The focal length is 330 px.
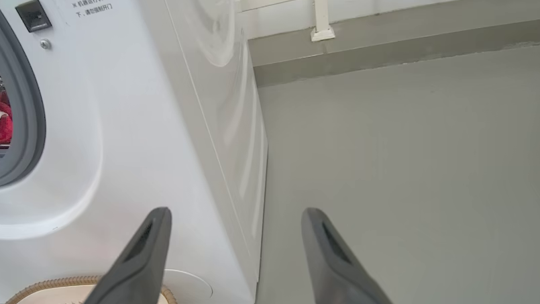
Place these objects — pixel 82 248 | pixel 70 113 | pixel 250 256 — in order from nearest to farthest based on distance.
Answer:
pixel 70 113, pixel 82 248, pixel 250 256

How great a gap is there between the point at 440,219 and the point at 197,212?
43.2 cm

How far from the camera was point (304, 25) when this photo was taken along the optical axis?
1173 millimetres

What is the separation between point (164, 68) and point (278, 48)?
898 millimetres

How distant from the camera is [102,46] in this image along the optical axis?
0.244 metres

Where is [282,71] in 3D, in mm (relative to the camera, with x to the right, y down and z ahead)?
(36, -252, 1057)

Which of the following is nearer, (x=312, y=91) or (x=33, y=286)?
(x=33, y=286)

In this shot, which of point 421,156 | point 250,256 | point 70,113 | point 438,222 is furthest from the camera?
point 421,156

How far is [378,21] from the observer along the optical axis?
3.774 ft

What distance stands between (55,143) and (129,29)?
0.177 meters

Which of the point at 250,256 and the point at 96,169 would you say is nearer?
the point at 96,169

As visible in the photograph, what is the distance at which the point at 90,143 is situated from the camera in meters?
0.318

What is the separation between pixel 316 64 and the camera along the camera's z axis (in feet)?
3.434

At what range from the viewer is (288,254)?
1.891 feet

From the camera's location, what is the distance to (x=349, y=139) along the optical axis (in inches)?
31.63

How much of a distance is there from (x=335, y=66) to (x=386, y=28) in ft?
0.695

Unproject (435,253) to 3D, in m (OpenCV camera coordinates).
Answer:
(0.255, 0.158, 0.539)

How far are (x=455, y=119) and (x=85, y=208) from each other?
0.778 metres

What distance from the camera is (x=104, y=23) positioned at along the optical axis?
23.4 cm

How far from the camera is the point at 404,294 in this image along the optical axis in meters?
0.493

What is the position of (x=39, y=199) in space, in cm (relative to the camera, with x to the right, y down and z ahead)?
(-29.4, 6.1, 38.3)

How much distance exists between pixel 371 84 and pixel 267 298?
27.13 inches

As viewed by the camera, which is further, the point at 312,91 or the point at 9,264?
the point at 312,91
